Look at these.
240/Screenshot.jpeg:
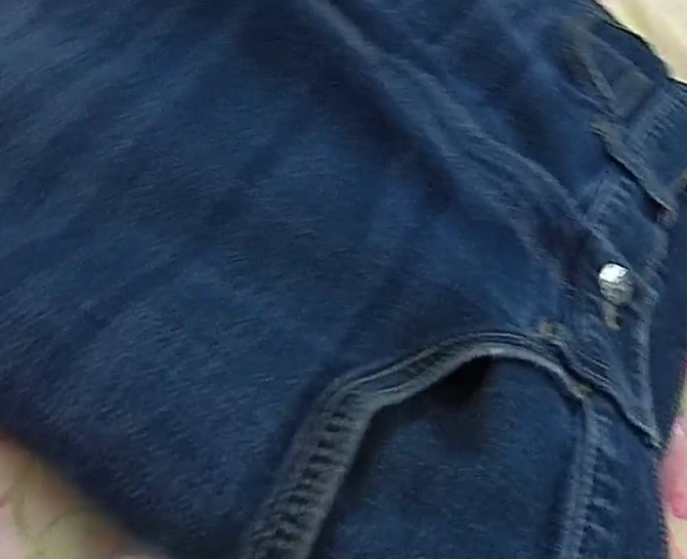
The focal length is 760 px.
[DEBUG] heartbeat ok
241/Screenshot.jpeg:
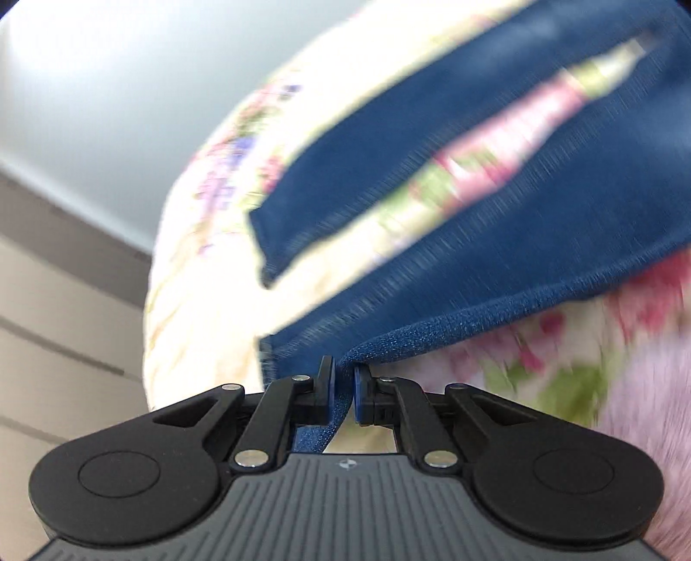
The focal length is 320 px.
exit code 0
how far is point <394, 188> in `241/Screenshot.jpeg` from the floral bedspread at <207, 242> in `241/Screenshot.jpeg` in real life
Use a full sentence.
A straight line from the floral bedspread at <207, 242> in `241/Screenshot.jpeg` to point <394, 188> in `241/Screenshot.jpeg` would be 36.3 cm long.

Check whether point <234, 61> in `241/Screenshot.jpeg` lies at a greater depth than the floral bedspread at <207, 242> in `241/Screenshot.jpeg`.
yes

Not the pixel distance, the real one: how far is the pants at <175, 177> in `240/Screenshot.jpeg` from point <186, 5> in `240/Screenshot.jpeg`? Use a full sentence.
The pants at <175, 177> in `240/Screenshot.jpeg` and point <186, 5> in `240/Screenshot.jpeg` are 7.5 cm apart.

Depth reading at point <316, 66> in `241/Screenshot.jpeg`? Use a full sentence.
Measured from the camera, point <316, 66> in `241/Screenshot.jpeg` is 63.9 cm away.

